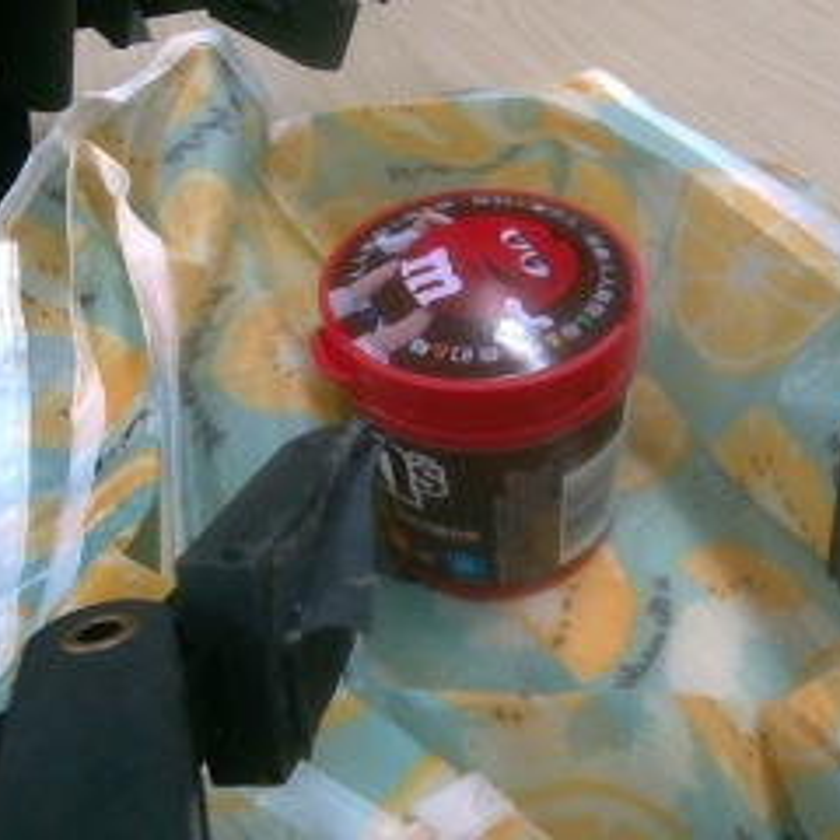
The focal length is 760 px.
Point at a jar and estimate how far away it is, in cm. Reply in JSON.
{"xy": [488, 393], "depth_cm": 13.3}
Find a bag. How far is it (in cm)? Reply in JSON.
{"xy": [778, 526], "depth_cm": 18.4}
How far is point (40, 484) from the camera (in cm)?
14.2
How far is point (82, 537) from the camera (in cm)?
13.2
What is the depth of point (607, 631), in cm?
17.4
